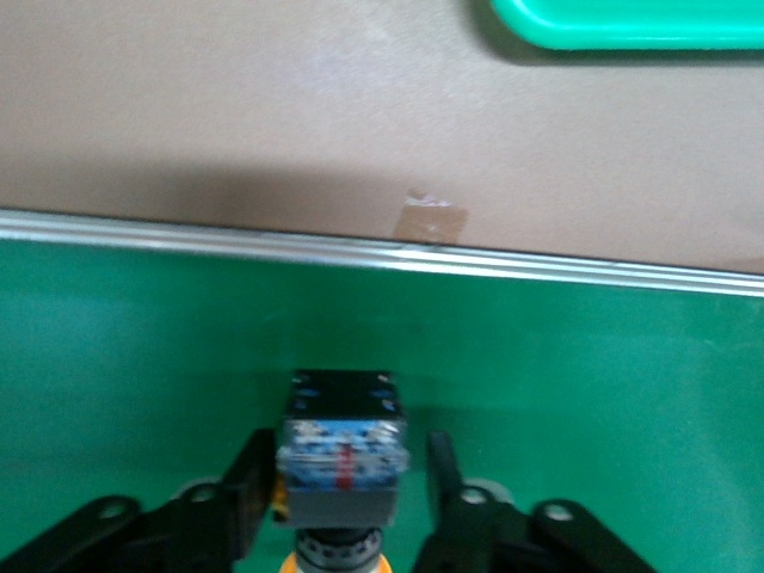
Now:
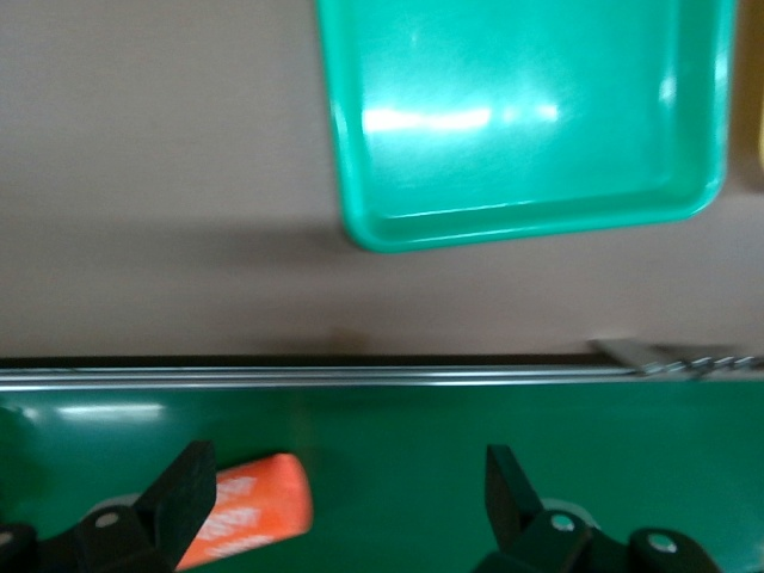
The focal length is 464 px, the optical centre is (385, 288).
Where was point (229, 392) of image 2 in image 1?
[246, 266]
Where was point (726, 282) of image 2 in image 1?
out of view
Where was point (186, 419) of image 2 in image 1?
[153, 316]
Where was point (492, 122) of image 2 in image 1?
out of view
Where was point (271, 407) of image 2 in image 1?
[327, 305]
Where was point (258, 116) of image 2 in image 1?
out of view
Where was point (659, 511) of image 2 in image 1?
out of view
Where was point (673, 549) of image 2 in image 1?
on the gripper
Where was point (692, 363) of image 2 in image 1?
out of view
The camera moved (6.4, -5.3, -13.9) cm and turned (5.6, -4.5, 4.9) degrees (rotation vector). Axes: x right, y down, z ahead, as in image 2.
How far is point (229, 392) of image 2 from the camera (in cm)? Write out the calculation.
Same point in image 1: (246, 266)
Lens distortion: small
With the camera's turn undone = (246, 266) rotated by (-5.6, 4.5, -4.9) degrees = (285, 322)
Disparity in y = 322 - 392 = -70 px
Pixels from centre = 322 - 288 = 34 px
Depth = (focal length * move down - pixels from centre * move ahead) / disparity = (464 * (-5.3) - 34 * (-13.9)) / (-70) = (-2459.2 - (-472.6)) / (-70) = -1986.6 / (-70) = 28.4 cm
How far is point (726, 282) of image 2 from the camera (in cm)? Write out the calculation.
Same point in image 1: out of view, so can't triangulate
Estimated depth ≈ 34.7 cm
